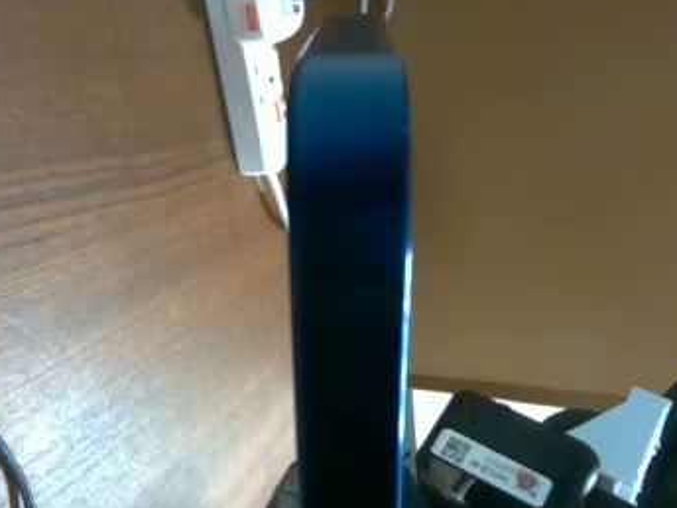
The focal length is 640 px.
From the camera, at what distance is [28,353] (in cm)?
32.4

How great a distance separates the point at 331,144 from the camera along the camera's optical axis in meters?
0.054

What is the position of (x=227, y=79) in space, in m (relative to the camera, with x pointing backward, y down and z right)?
(-0.489, -0.131, -0.084)

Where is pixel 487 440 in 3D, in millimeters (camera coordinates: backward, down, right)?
(-166, 49, 39)

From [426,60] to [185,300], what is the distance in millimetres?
577

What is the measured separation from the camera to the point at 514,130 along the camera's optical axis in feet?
2.843

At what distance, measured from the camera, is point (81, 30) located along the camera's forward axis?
35.9 cm

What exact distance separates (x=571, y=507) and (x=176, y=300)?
33.4 centimetres

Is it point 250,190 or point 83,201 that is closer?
point 83,201

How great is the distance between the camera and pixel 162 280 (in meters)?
0.427

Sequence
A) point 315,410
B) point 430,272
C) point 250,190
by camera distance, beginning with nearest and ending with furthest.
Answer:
point 315,410
point 250,190
point 430,272

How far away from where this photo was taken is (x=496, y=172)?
0.889 m

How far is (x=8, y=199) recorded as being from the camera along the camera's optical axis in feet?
1.032

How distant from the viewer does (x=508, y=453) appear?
163 mm

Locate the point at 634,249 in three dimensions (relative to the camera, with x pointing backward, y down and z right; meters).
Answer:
(-0.851, -0.006, 0.401)

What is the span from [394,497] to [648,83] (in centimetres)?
85.9

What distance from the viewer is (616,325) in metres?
0.886

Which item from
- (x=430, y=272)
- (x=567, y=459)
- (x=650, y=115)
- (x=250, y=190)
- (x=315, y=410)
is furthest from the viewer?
(x=430, y=272)

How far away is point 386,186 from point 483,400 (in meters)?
0.134

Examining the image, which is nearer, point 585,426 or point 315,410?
point 315,410

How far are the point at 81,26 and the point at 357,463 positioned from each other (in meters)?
0.362

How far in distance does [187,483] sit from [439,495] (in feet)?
1.057

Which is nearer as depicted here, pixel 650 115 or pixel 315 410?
pixel 315 410
